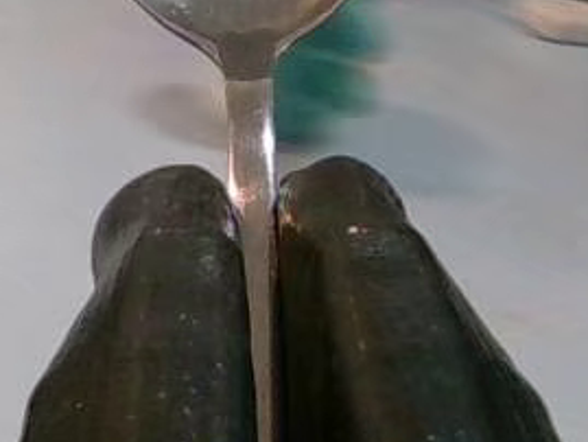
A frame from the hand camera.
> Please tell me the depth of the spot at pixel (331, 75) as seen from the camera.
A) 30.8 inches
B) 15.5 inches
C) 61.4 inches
B)
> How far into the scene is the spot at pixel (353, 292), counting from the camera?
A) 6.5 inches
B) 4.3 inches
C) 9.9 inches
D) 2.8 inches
D)
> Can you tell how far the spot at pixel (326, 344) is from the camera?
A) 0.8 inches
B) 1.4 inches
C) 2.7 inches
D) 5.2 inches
C)
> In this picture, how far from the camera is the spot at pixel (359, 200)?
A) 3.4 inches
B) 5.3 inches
A)
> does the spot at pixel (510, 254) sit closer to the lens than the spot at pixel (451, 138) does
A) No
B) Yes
B)
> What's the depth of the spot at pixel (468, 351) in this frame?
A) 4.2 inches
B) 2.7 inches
B)
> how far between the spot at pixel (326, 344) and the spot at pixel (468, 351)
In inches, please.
0.4 inches
